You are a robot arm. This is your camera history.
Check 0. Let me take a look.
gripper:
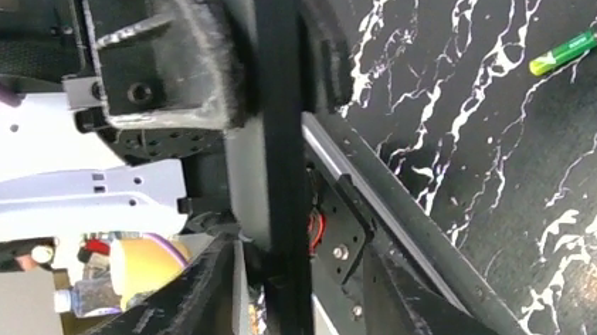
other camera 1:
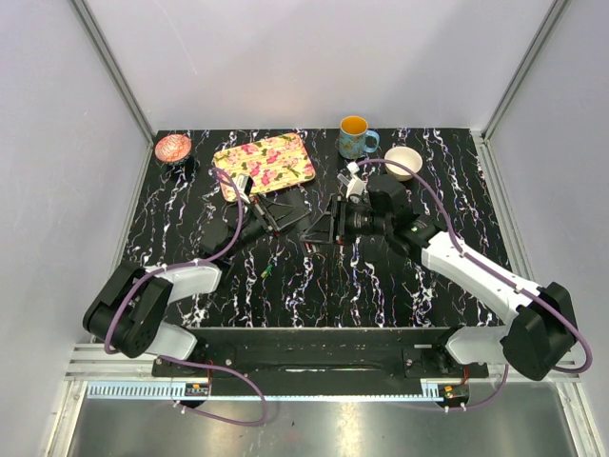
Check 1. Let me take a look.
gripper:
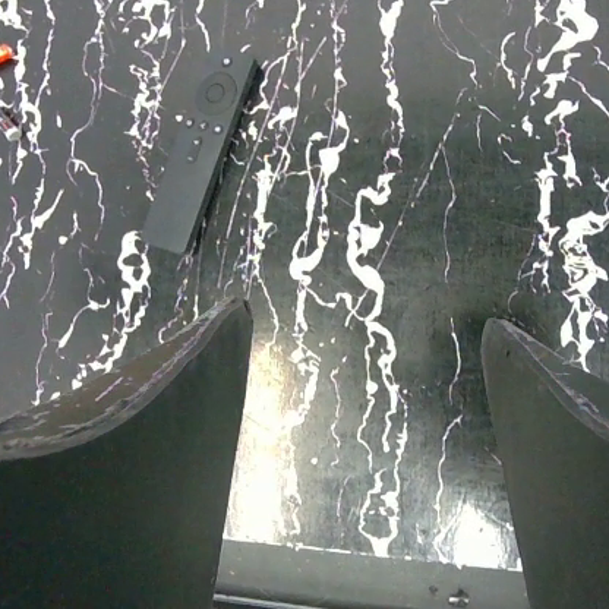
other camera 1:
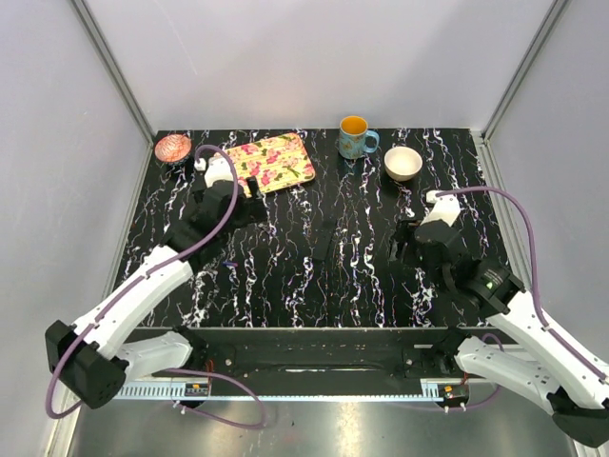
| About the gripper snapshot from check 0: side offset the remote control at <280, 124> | Left 4 mm. |
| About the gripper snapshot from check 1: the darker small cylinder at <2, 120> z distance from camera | 442 mm. |
